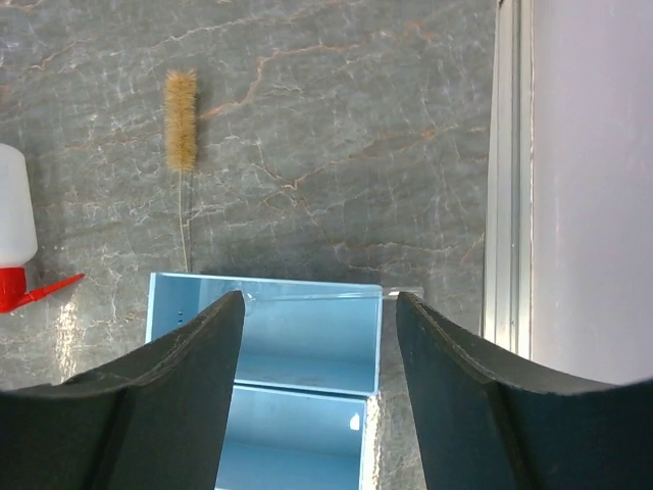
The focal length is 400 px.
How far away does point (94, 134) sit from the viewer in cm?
38.6

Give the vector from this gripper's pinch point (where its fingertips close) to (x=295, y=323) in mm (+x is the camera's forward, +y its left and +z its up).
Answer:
(196, 23, -46)

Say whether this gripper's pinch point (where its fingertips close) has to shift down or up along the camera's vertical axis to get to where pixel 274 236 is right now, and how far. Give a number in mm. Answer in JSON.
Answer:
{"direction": "up", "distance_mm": 29}

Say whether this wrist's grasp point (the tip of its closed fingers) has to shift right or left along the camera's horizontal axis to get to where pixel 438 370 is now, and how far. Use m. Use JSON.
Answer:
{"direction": "right", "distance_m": 0.030}

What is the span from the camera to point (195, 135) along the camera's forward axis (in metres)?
0.363

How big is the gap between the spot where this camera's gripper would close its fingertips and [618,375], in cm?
19.0

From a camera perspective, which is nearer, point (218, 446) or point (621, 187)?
point (218, 446)

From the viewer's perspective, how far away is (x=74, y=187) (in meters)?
0.385

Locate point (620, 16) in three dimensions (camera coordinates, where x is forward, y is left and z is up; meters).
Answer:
(0.229, -0.171, 0.132)

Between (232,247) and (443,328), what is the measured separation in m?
0.282

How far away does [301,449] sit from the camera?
0.334m

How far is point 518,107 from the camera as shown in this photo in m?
0.342

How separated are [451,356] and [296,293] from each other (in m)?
0.265

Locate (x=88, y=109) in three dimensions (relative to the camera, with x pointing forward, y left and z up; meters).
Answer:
(0.389, 0.233, 0.134)

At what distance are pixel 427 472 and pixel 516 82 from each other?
34.2 centimetres

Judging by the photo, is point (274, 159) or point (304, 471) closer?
point (304, 471)

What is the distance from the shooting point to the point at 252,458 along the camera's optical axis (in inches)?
12.49

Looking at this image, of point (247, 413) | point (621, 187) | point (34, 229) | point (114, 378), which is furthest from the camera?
point (34, 229)

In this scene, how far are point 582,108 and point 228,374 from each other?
0.918 ft

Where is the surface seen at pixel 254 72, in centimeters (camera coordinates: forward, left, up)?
(37.0, 6.5, 16.1)

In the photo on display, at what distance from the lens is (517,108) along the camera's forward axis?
0.342 meters

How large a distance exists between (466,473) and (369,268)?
0.878 feet

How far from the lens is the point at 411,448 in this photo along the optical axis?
0.331 meters

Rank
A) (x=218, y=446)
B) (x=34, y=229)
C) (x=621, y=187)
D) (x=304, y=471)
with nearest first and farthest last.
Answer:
(x=218, y=446), (x=621, y=187), (x=304, y=471), (x=34, y=229)

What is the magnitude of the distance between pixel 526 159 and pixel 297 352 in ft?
0.836

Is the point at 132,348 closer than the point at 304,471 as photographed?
No

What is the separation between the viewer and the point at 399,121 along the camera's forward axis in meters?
0.351
